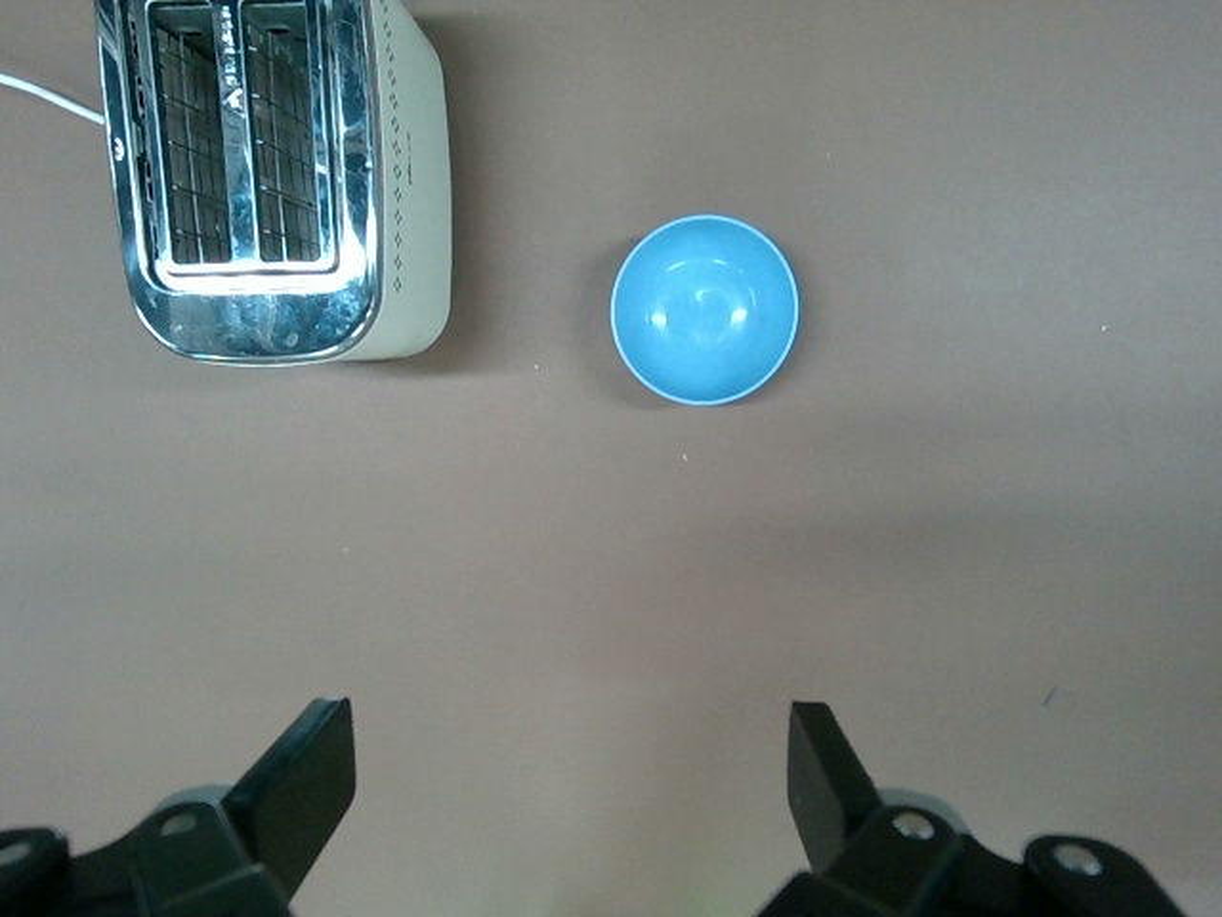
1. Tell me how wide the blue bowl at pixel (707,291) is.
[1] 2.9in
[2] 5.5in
[2]
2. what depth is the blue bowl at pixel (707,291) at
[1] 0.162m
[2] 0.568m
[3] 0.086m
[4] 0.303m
[2]
